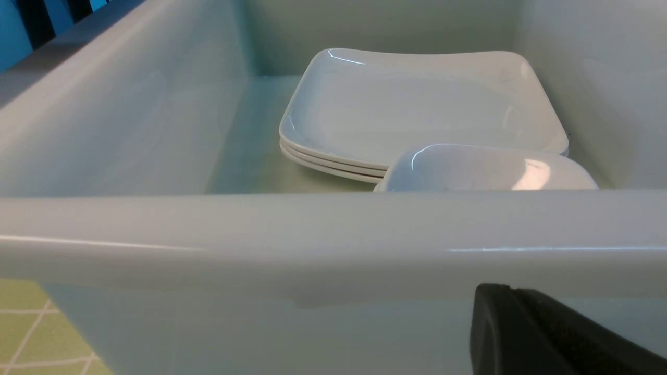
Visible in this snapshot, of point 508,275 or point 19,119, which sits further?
point 19,119

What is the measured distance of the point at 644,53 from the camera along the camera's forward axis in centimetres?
34.8

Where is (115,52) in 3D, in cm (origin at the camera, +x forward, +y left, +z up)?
(27.1, 12.6, 8.1)

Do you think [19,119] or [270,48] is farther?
[270,48]

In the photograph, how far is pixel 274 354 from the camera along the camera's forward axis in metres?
0.183

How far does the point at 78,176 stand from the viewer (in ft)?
0.727

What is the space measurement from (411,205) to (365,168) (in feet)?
0.733

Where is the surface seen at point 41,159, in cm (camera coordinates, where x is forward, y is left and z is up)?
(19.7, 12.2, 1.4)

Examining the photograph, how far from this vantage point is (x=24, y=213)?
13.8 cm

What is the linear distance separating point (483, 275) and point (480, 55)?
17.81 inches

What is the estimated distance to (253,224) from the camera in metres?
0.131

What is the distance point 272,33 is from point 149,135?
0.316 m

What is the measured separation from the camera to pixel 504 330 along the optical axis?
92mm

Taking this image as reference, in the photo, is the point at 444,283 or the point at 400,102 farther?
the point at 400,102

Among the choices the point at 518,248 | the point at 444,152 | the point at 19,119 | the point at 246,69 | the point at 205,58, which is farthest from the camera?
the point at 246,69

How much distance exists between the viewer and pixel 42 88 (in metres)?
0.224

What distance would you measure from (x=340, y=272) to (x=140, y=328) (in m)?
0.110

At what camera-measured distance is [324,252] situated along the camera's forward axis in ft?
0.403

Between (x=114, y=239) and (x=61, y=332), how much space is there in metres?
0.202

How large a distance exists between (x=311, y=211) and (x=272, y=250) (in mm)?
18

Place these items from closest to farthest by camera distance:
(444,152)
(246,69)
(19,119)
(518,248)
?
1. (518,248)
2. (19,119)
3. (444,152)
4. (246,69)

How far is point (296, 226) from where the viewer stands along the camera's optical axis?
0.130 m

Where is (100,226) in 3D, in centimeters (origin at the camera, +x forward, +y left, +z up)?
(13.3, 6.6, -0.9)
